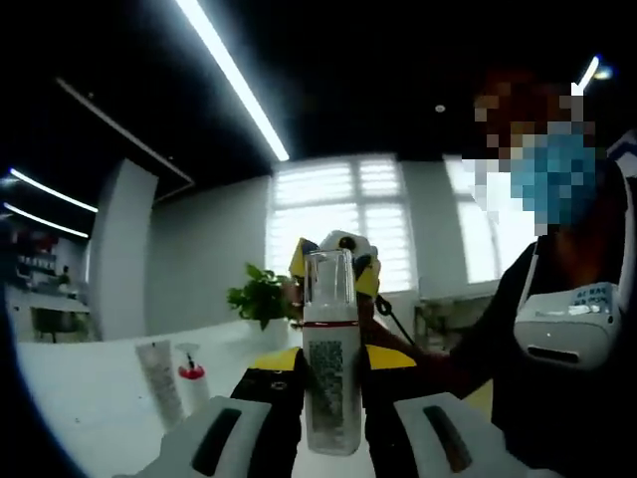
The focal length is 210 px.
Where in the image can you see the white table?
[90,398]

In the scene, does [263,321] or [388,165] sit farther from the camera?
[388,165]

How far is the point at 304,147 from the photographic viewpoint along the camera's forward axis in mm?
2645

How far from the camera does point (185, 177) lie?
8.079ft

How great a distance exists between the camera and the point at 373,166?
8.408ft

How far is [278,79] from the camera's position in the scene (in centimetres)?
147.8

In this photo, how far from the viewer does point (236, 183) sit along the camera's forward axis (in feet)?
9.060

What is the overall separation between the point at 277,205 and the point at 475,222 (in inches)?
101.94

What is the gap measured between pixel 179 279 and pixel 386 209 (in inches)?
120.89

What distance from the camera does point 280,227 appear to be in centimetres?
259.3

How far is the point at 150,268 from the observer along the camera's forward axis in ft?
8.898

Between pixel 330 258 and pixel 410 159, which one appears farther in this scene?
pixel 410 159

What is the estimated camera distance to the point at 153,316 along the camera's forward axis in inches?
99.47

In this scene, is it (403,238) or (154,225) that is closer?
(403,238)

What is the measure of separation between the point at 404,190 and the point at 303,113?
5.025ft

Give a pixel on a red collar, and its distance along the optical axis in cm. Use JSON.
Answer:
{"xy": [191, 376], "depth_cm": 22.0}

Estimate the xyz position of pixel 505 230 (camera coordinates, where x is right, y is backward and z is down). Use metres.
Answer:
(2.393, -2.115, -0.290)

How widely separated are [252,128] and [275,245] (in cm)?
145.9

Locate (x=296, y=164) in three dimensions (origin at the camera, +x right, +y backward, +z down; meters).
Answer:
(-0.453, -2.728, -1.205)
